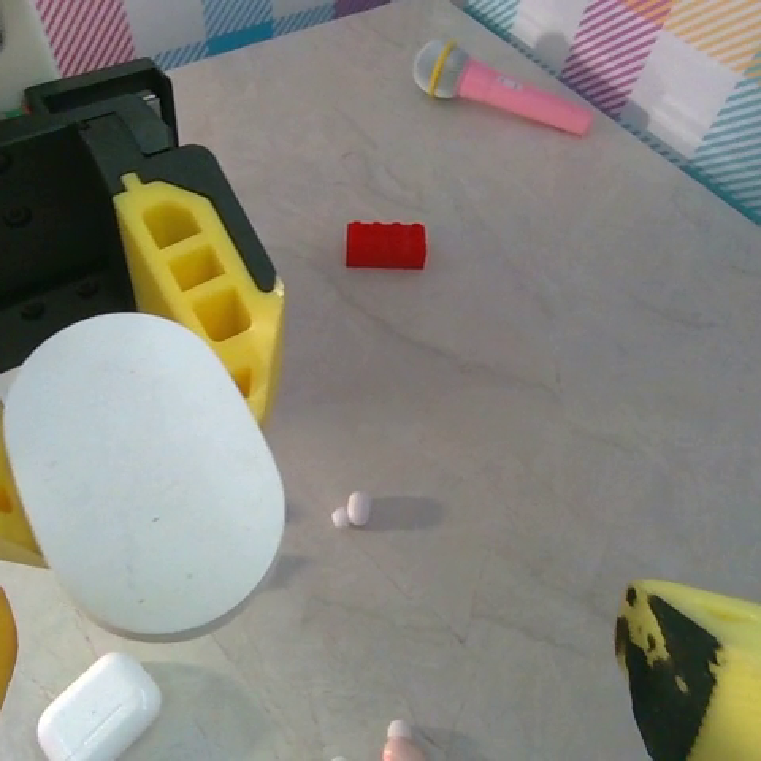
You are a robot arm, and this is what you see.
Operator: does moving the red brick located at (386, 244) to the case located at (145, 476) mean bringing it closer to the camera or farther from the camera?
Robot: closer
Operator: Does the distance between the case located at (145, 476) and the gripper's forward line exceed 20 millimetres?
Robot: yes
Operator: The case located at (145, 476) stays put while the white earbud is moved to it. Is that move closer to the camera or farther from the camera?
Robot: closer
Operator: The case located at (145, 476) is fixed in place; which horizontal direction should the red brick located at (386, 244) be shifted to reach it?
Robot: left
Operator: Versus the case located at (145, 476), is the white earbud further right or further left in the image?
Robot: right
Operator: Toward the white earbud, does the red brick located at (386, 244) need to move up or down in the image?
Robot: down
